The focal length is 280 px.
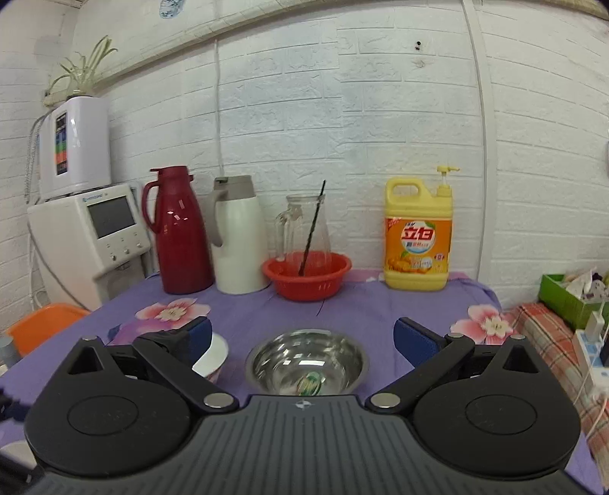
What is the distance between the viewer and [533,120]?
49.4 cm

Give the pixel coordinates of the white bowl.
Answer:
(213, 356)

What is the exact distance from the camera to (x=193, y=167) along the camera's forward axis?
2.374 feet

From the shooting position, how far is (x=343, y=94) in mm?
595

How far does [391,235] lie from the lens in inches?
22.38

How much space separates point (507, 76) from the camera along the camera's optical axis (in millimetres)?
479

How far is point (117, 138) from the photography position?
745 mm

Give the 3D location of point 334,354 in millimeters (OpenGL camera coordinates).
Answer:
(39, -138, -348)

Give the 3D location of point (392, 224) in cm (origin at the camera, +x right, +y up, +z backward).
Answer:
(17.9, 4.8, -56.0)

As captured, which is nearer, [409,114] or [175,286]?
[409,114]

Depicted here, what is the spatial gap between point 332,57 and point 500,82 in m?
0.428

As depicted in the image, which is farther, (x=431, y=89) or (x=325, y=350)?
(x=431, y=89)

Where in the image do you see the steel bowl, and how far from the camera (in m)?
(306, 362), 0.354 m

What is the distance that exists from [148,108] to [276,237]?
583 millimetres

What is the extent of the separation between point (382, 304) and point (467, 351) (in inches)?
18.46

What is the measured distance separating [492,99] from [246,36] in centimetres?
64.6

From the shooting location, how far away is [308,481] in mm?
35

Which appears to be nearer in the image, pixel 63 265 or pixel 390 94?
pixel 390 94

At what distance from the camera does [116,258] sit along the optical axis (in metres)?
0.654
